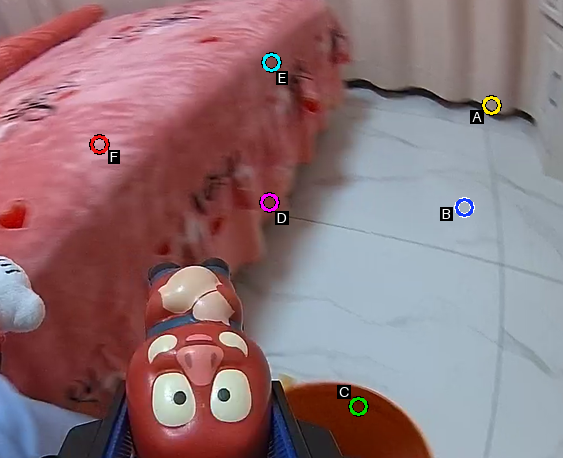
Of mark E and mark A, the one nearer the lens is mark E.
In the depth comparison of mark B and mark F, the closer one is mark F.
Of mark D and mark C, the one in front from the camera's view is mark C.
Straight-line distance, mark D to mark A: 1.230 metres.
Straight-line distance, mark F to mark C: 0.440 metres.
